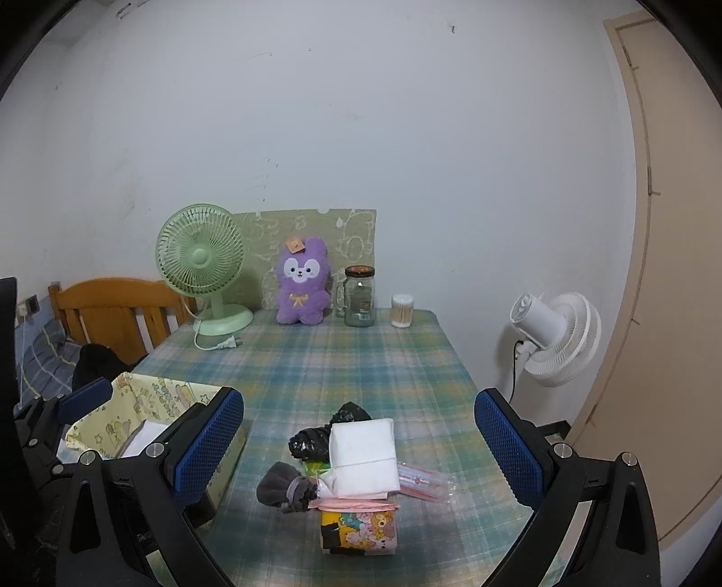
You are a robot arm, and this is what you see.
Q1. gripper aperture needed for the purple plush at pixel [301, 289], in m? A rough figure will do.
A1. 0.12 m.

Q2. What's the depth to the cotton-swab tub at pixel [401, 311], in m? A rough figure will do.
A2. 0.67 m.

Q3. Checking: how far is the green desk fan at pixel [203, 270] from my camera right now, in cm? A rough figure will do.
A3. 53 cm.

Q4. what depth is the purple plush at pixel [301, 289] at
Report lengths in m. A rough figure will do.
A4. 0.66 m.

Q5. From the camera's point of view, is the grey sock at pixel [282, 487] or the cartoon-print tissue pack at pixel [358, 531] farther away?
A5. The grey sock.

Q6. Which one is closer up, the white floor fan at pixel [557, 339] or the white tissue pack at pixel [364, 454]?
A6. The white tissue pack.

